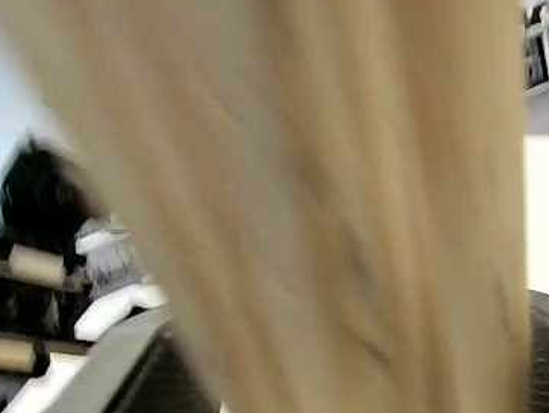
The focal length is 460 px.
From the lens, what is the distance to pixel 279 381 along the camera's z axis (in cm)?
6.2

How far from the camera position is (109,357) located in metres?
0.070

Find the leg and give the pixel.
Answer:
[341,239]

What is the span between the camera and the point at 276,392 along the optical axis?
6.3 centimetres

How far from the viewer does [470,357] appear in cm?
5.7

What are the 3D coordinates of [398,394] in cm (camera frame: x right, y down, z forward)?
(1.7, 2.6, 5.9)

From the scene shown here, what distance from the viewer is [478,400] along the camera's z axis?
0.059 meters

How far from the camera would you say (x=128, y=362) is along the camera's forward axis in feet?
0.219

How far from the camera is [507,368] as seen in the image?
5.9 centimetres

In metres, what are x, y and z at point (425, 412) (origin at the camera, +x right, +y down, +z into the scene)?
(0.021, 0.029, 0.059)

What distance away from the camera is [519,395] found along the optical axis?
0.061 meters
